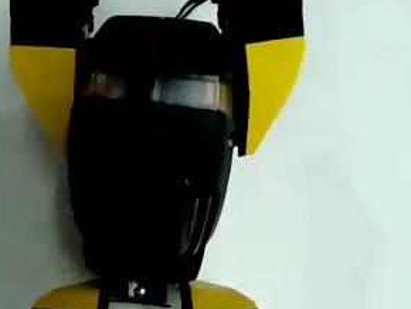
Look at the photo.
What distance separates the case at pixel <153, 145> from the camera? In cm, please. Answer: The camera is 7 cm from the case at pixel <153, 145>.
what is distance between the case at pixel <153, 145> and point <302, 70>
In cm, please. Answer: It comes to 16 cm.
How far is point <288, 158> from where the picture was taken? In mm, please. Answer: 164 mm, roughly.
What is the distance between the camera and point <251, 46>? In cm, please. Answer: That's 8 cm.
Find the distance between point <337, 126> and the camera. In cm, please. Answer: 18 cm from the camera.
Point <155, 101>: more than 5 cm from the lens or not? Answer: Yes.
